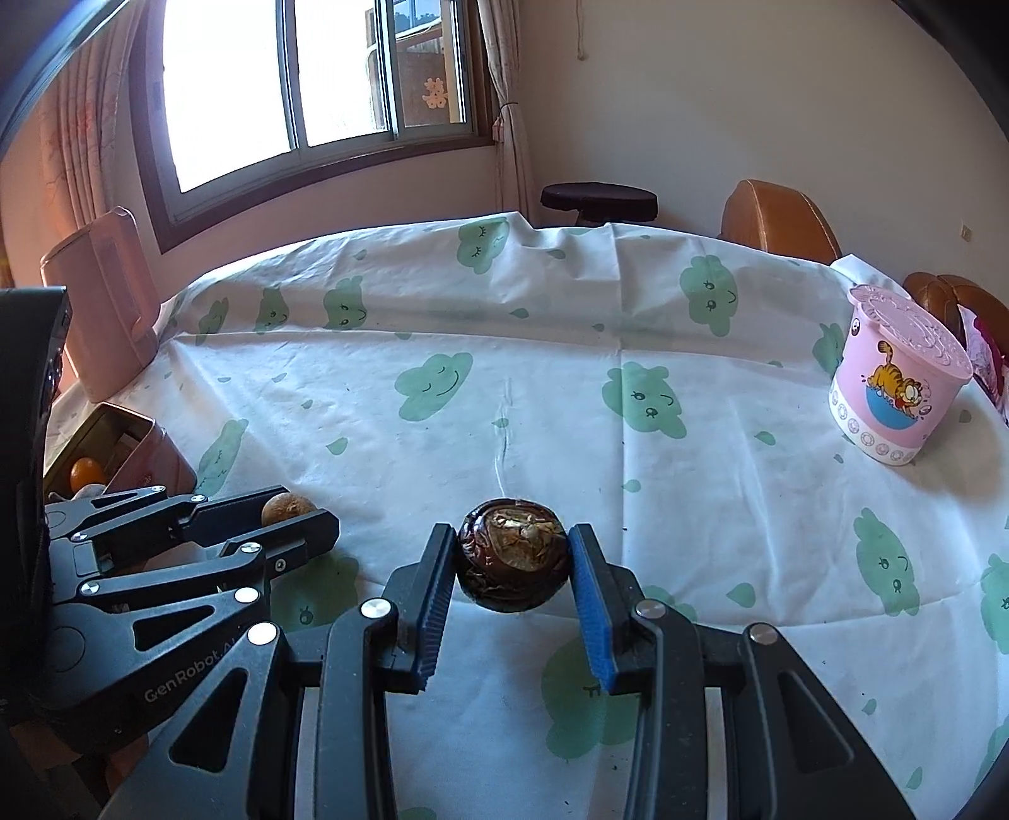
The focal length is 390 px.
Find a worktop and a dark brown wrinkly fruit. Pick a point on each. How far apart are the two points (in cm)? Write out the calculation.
Worktop: at (568, 404), depth: about 20.6 cm
Dark brown wrinkly fruit: at (513, 554), depth: about 10.6 cm
Difference across the image: about 5.9 cm
Depth difference = 20.6 - 10.6 = 10.0 cm
Straight-line distance = sqrt(difference across the image^2 + depth difference^2) = sqrt(5.9^2 + 10.0^2) = 11.6 cm
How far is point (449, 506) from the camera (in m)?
0.16
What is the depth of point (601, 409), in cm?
20.2
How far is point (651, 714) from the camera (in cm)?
4.8
